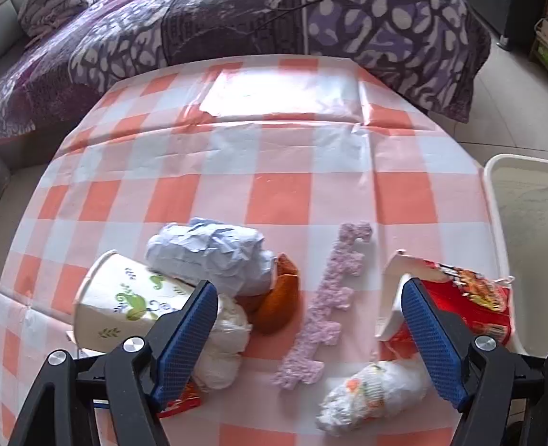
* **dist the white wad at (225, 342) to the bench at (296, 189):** 14.7 cm.
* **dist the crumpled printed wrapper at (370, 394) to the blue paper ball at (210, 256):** 13.3 cm.
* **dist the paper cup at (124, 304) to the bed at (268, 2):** 45.4 cm.
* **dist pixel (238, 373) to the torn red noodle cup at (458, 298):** 15.9 cm.
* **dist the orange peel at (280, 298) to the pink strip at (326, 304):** 3.3 cm.
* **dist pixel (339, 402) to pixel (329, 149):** 22.1 cm.
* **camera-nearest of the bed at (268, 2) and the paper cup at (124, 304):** The paper cup.
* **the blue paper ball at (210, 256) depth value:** 18.6 cm.
